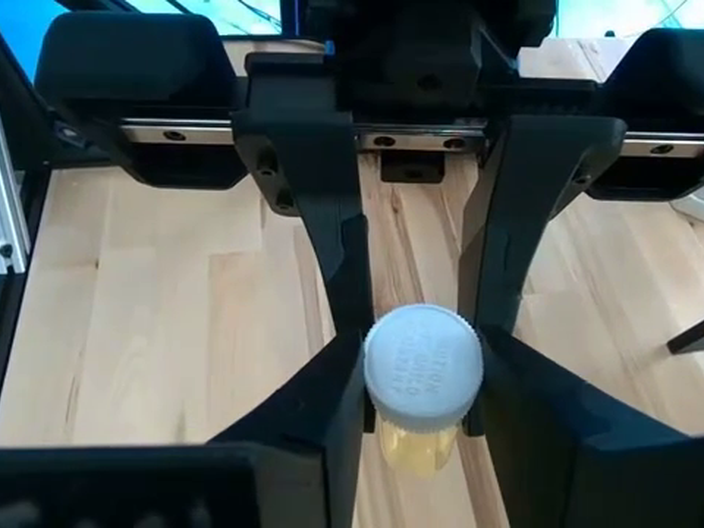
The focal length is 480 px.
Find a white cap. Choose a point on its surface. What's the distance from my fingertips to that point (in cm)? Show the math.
Where the fingertips would meet: at (423, 345), depth ≈ 10.9 cm
White cap: at (421, 342), depth ≈ 9.7 cm
Forward = object depth − fingertip depth = 9.7 − 10.9 = -1.2 cm
Right of the fingertips ≈ -0.2 cm
Down from the fingertips ≈ -0.3 cm
Total distance = √(forward² + right² + down²) = √((-1.2)² + (-0.2)² + (-0.3)²) = 1.3 cm
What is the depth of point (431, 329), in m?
0.098
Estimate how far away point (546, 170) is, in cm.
12.7
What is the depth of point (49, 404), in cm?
32.5
